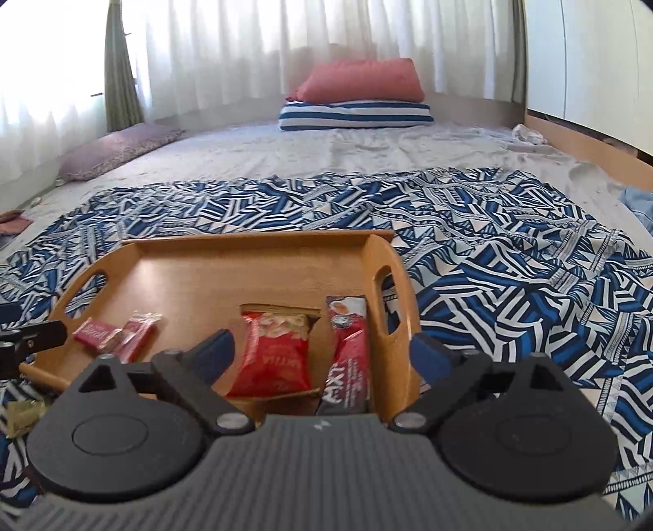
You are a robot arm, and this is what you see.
From the camera's viewpoint, the closer of the spot at pixel 241,379 and the blue-and-white geometric-patterned sheet at 510,262 is the spot at pixel 241,379.
The scene depth at the spot at pixel 129,118 is 137.0 centimetres.
The camera's distance to the spot at pixel 420,165 comes out to 65.5 centimetres.
